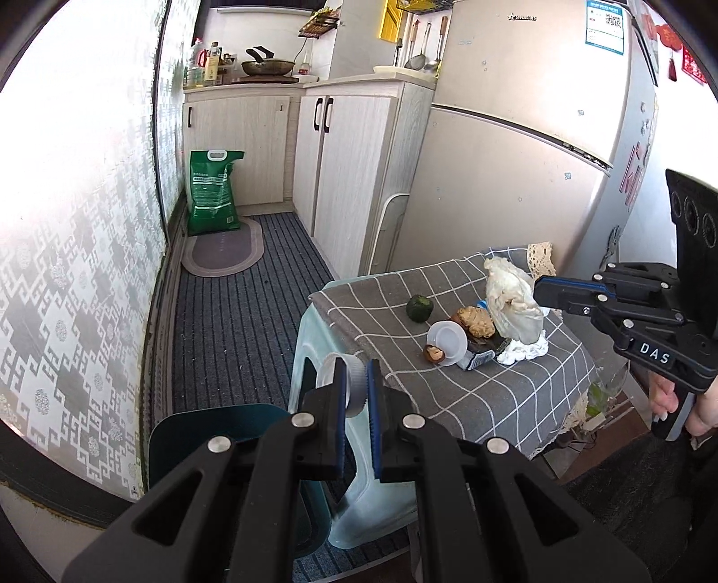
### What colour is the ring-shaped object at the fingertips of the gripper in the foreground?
White

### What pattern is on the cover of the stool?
White grid lines on grey

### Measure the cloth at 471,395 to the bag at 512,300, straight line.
Estimated: 9.3 centimetres.

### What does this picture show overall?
Two black grippers, one held by a person at the right, work around a small covered stool scattered with odds and ends, with a kitchen and a fridge behind.

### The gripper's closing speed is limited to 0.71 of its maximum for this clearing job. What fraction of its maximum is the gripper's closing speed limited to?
The closing speed is limited to 0.71 of its maximum.

